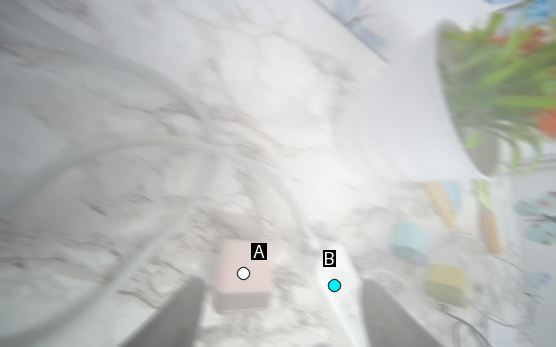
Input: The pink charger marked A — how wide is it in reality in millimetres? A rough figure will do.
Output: 44 mm
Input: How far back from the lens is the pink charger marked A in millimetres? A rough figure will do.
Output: 142 mm
